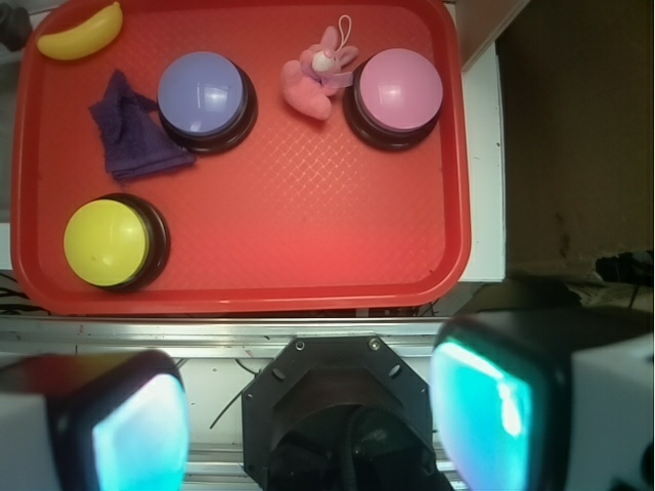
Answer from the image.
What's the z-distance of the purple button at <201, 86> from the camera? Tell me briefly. The purple button at <201, 86> has a depth from the camera of 26.3 centimeters.
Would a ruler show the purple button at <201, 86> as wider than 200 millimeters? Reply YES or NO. NO
